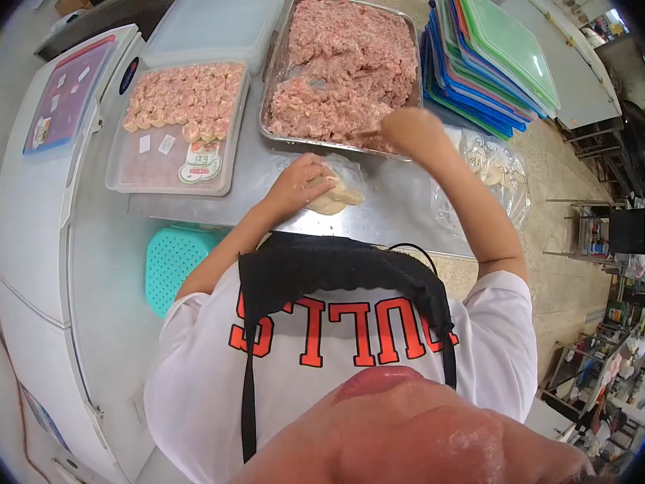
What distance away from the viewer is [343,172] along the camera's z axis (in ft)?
1.680

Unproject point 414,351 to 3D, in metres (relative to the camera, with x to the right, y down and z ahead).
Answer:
(0.086, 0.101, 0.203)

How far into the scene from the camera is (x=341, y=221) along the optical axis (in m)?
0.521

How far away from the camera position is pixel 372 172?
1.716ft

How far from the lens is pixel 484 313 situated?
22.8 centimetres

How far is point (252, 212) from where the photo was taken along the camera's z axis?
39.4 cm

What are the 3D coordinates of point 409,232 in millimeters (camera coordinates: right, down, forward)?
(197, -22, 539)

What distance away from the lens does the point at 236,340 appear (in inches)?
8.02

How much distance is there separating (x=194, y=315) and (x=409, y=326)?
0.234 m

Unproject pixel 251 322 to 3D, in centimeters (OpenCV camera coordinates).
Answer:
(-6.3, 7.2, 20.7)

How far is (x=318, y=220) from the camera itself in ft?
1.689

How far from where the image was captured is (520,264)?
11.23 inches

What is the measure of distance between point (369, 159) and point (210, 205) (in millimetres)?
361

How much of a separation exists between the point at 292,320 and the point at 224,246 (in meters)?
0.213

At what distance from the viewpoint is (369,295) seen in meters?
0.256
